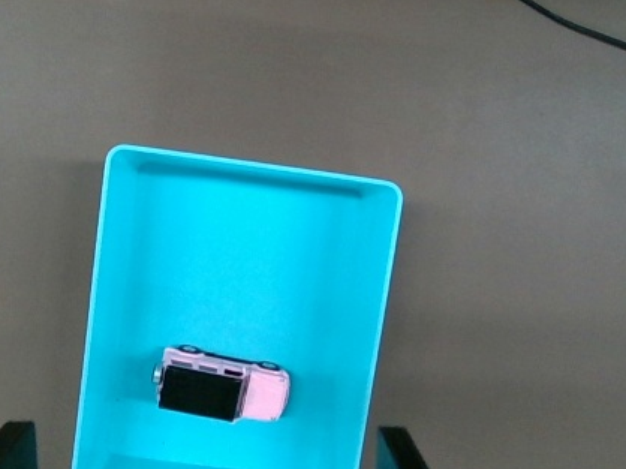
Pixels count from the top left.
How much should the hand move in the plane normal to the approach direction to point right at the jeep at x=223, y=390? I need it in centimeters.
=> The sideways and vertical offset from the gripper's axis to the jeep at x=223, y=390 is 0.9 cm left and 13.0 cm down.
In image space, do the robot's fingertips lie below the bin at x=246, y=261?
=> Yes.
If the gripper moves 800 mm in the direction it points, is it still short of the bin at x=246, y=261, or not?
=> no
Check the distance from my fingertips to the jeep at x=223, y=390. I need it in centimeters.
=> The jeep at x=223, y=390 lies roughly 37.3 cm from the fingertips.
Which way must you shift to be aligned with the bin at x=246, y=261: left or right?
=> With the gripper as reference, the bin at x=246, y=261 sits to the right.
